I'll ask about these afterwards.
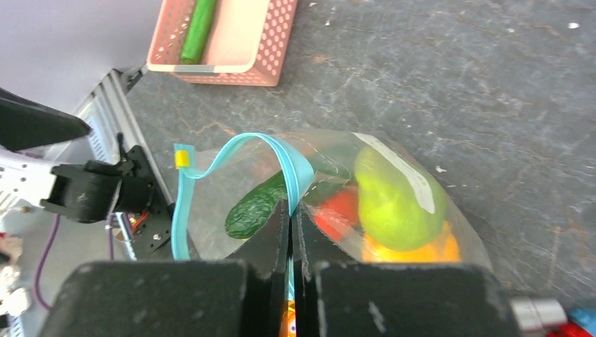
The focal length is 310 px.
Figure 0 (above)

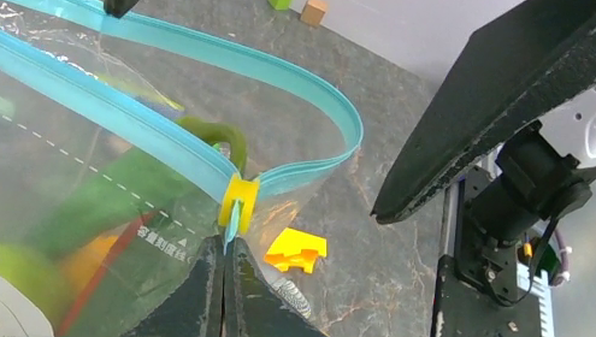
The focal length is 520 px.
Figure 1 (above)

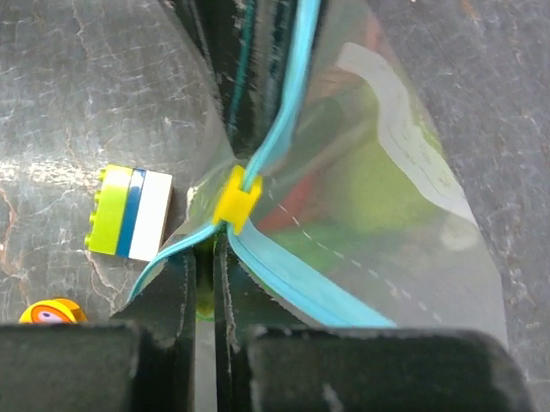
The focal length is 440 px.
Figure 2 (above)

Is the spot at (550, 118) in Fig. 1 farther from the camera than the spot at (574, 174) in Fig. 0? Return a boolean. True
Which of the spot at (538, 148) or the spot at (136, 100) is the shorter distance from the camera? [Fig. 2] The spot at (136, 100)
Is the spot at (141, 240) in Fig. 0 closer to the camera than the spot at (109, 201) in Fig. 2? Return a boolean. False
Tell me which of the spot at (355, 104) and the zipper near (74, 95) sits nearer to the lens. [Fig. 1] The zipper near (74, 95)
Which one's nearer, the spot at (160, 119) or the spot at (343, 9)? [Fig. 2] The spot at (160, 119)
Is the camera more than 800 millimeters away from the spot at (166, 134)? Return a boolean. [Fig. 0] False
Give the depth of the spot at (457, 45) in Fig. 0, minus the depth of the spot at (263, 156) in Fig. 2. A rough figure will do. 265 millimeters
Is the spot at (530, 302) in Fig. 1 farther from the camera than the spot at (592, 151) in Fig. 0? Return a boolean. True
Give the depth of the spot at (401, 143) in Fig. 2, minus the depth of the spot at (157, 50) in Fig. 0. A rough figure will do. -88 millimeters
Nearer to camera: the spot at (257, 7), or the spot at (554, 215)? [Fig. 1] The spot at (554, 215)
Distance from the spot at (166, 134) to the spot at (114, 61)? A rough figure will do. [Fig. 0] About 245 millimeters
